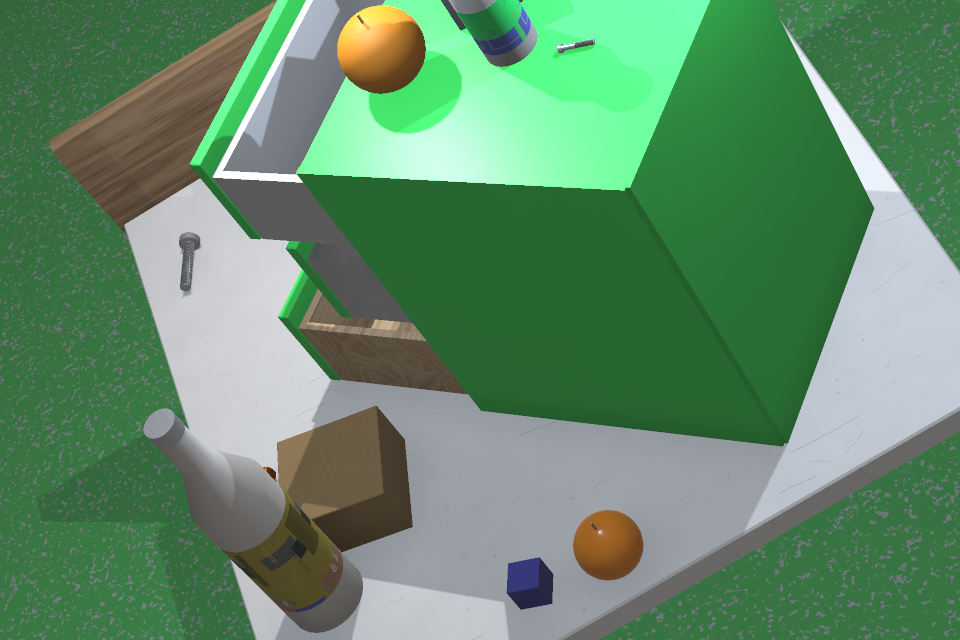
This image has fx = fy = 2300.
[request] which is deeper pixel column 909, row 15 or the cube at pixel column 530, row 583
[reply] pixel column 909, row 15
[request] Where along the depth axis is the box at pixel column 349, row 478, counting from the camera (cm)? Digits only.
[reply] 214
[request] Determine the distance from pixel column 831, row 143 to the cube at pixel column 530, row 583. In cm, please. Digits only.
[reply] 47
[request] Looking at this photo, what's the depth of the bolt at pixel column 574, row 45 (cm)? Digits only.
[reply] 187
